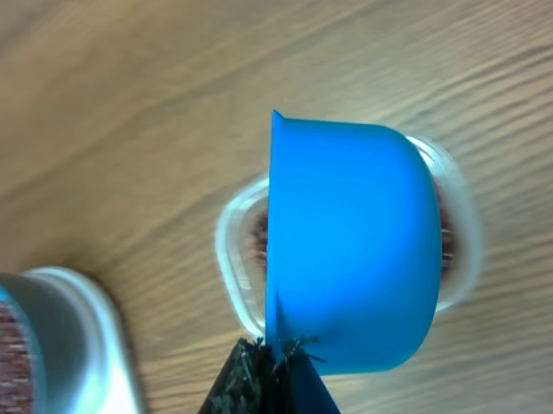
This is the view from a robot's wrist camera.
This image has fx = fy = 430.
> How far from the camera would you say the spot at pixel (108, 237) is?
41.1 centimetres
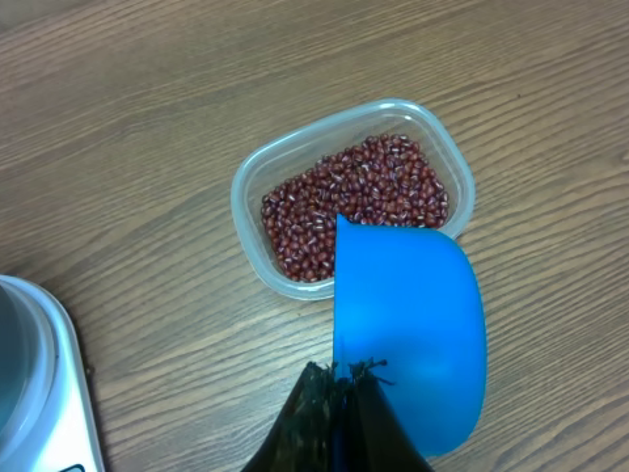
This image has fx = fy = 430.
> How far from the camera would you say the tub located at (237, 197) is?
29.2 centimetres
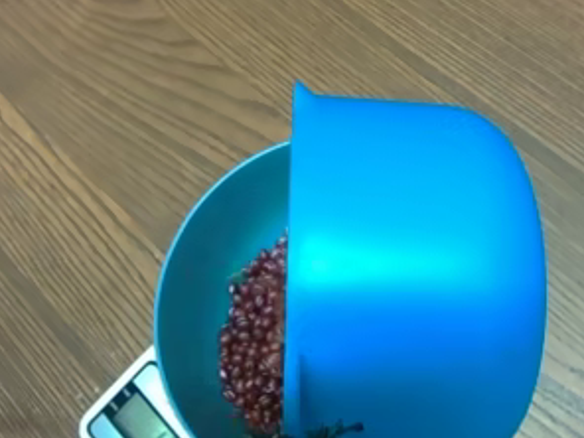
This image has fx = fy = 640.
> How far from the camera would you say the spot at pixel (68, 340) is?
39.4 centimetres
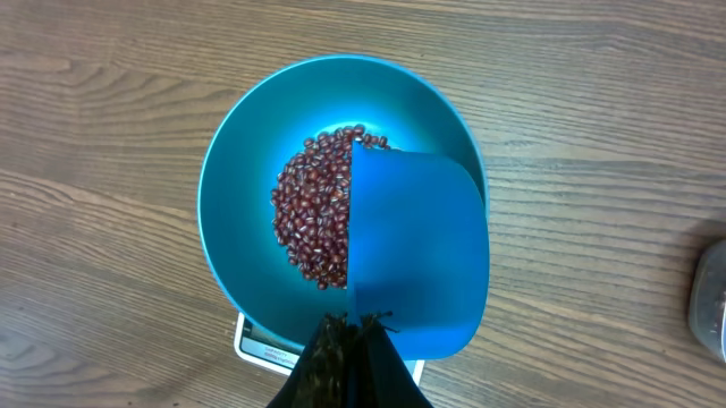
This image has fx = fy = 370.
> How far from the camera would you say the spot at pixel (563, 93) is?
28.2 centimetres
